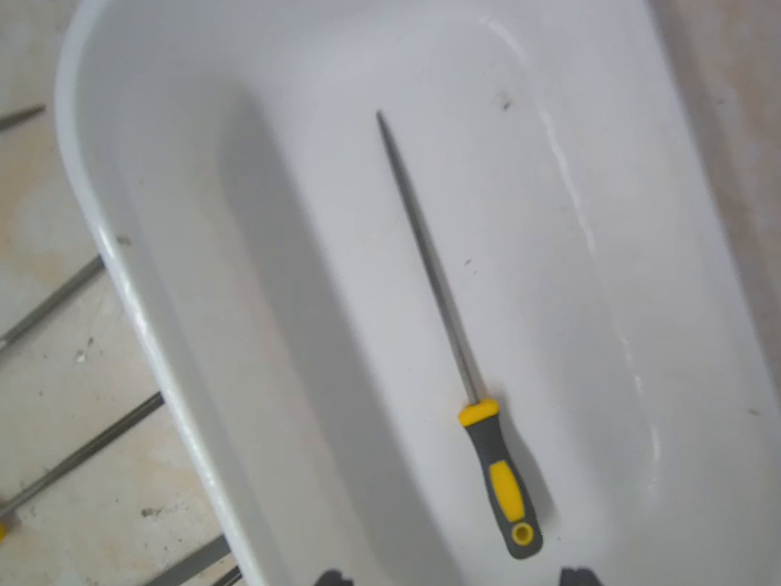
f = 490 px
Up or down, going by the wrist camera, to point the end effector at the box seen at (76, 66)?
up
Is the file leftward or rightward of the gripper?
left
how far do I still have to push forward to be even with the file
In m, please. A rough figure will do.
0.12 meters
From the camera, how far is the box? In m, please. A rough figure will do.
0.13 meters
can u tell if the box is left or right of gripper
left
